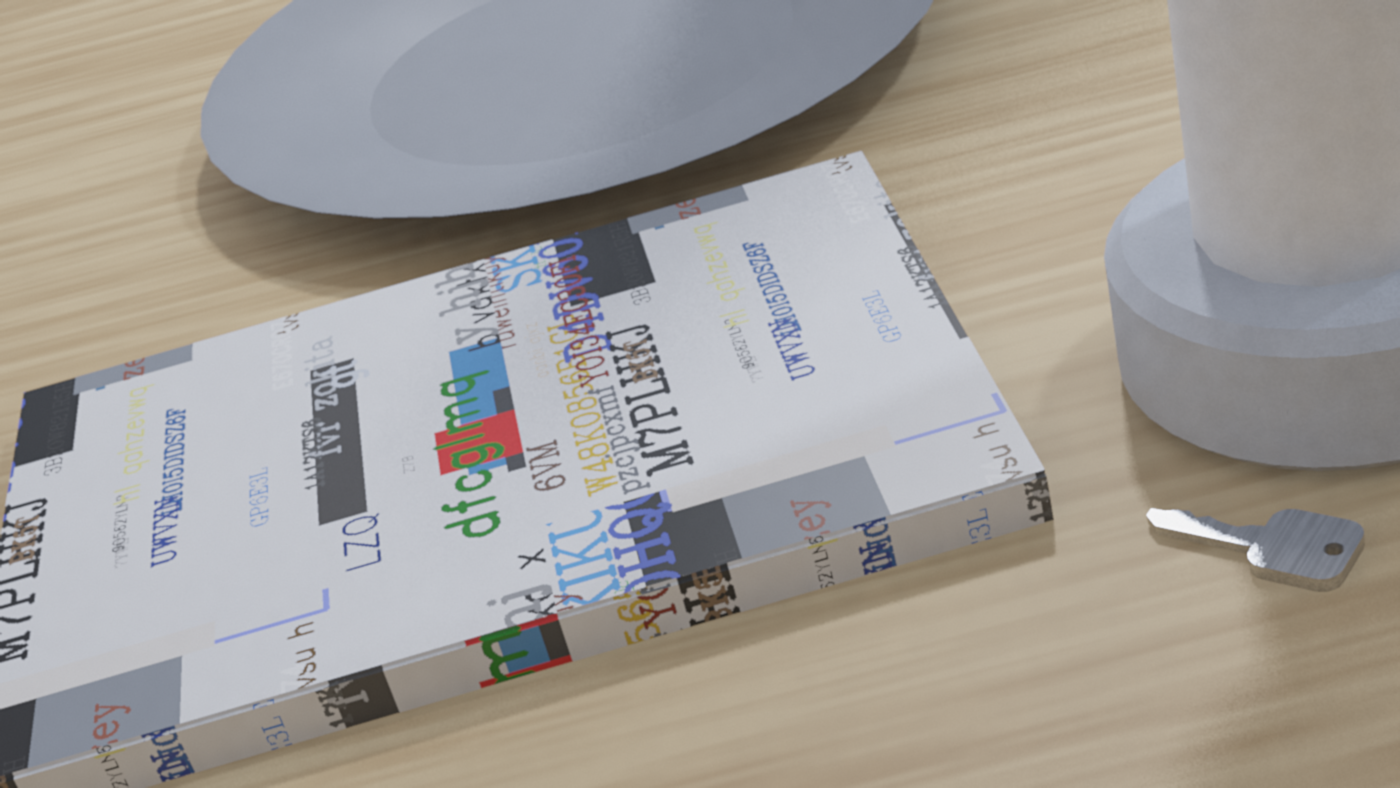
1. What distance is the point at (773, 431) from the camera at? [meters] Number only.
0.478
2. what is distance between the key at (1277, 544) and the point at (773, 431)
[meters] Number only.
0.112
3. distance the point at (9, 465) and the point at (366, 442)
[meters] Number only.
0.114
4. Please determine how far apart the point at (1207, 534) and the point at (58, 755) are. [meters] Number only.
0.235
5. I'd like the distance from the camera to the key at (1277, 544). [meters] Number only.
0.425
6. For this image, determine the depth of the point at (1319, 162). [meters] Number only.
0.422
